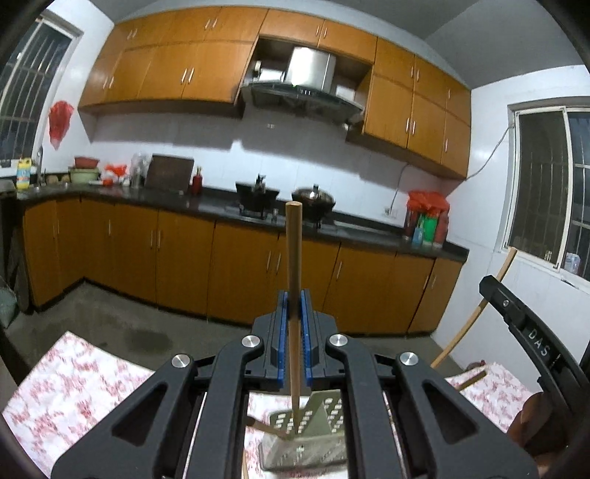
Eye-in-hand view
> What's the z-distance of point 335,348 from the camera? A rough figure will do. Write numbers in words.
seven centimetres
> Distance of point 217,153 from the lens? A rough figure will do. Write numbers in words.
one hundred seventy centimetres
> How far does the camera sit from point 245,115? A rough figure will do. Write numbers in words.
one hundred sixty-six centimetres
> Is point 209,99 or point 392,294 the nearer one?
point 209,99
> From the camera's viewpoint, is point 271,192 closer in than point 168,242? Return a boolean.
false
